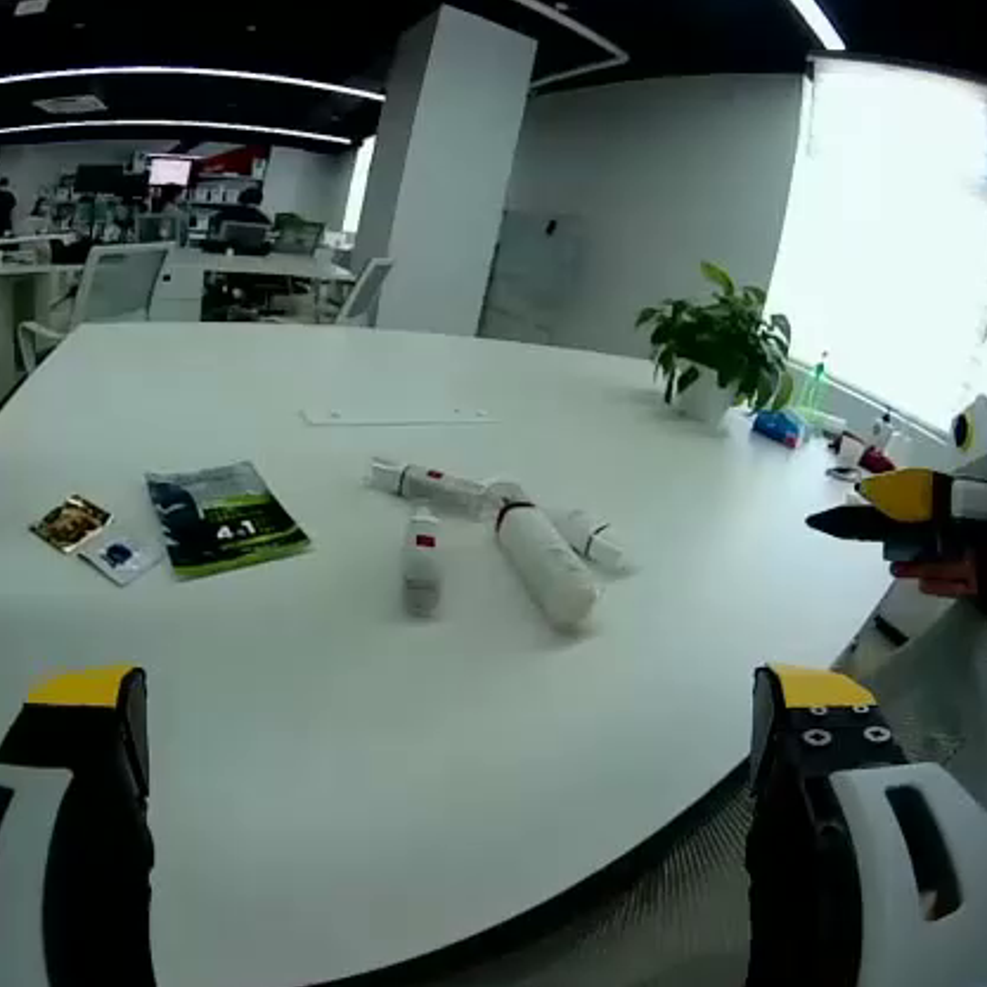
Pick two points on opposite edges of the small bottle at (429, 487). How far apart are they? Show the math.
Actual span: about 11.8 cm
Endpoints: (372, 469), (480, 503)
Span in the image = sqrt((480 - 372)^2 + (503 - 469)^2) = 113 px
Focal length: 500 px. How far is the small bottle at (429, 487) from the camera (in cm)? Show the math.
Depth = focal length * actual span / span in the image = 500 * 11.8 / 113 = 52.2 cm
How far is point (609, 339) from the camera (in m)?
3.180
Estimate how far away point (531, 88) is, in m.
3.632
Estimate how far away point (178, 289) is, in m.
2.007
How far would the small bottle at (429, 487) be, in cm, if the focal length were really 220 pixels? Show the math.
Depth = focal length * actual span / span in the image = 220 * 11.8 / 113 = 23.0 cm
